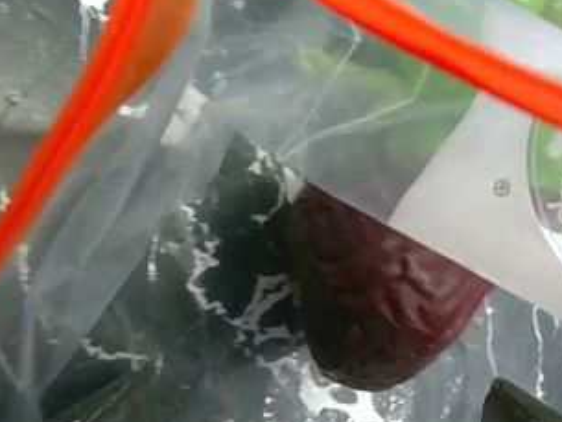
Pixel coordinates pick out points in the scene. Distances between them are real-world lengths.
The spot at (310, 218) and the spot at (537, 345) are 125 millimetres apart.
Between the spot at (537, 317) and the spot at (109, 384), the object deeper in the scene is the spot at (537, 317).
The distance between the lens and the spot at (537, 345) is 239 millimetres.
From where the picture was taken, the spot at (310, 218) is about 156 millimetres away.
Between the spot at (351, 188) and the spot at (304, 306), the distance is 31 millimetres.
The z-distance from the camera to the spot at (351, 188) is 145 millimetres.
